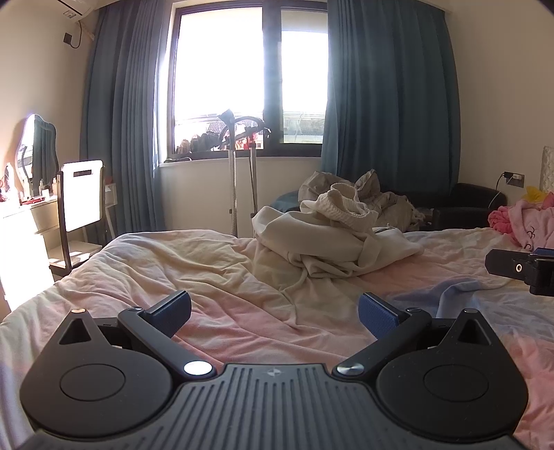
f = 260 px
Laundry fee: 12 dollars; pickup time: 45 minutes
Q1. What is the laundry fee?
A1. 12 dollars

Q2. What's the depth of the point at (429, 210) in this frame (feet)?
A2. 5.5 feet

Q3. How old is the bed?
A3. Can't tell from the photo.

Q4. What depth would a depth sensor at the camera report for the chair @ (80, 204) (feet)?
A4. 3.5 feet

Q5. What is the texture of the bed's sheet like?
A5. The sheet looks soft and wrinkled.

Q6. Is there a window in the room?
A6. Yes, there is a window in the back wall.

